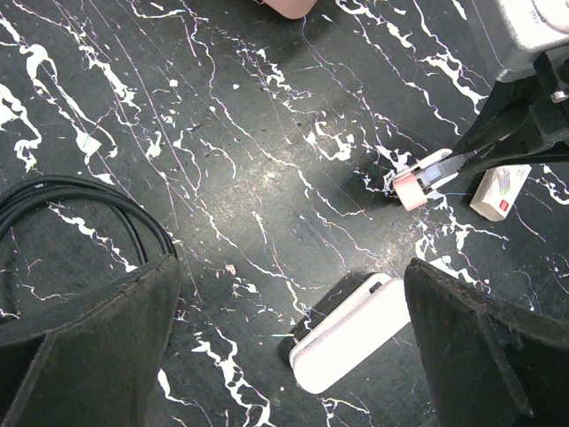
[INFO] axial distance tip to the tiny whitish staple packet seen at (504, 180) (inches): 5.9
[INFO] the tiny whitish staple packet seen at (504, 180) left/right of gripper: right
